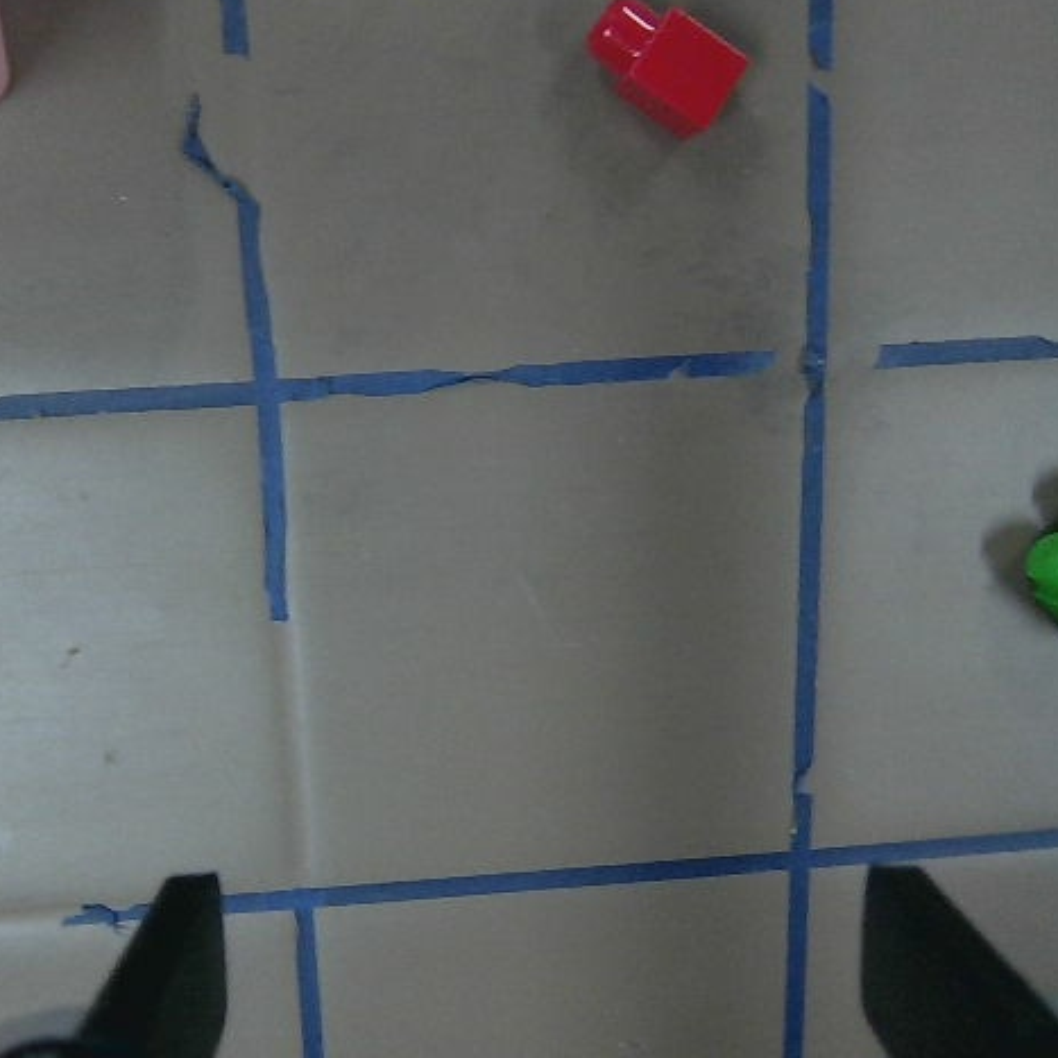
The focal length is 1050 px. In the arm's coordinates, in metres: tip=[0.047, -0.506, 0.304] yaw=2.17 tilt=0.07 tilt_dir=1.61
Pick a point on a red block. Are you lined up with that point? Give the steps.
Red block: pixel (678, 71)
Going straight down, the gripper lands at: (452, 551)
Error right in the image ≈ 0.089 m
Error up in the image ≈ 0.190 m
Image right, in the arm's axes = (cos(yaw), sin(yaw)) = (cos(2.17), sin(2.17)) = (-0.564, 0.826)
Image up, in the arm's axes = (-sin(yaw), cos(yaw)) = (-0.826, -0.564)
Move = error right × image right + error up × image up = 0.089 × (-0.564, 0.826) + 0.190 × (-0.826, -0.564) = (-0.207, -0.034) m
Goal = tip + move = (0.047, -0.506) + (-0.207, -0.034) = (-0.160, -0.540) m
Length of the move = √((-0.207)² + (-0.034)²) = 0.210 m
Lined up (within 0.02 m)? 0.210 ≥ 0.02, so no
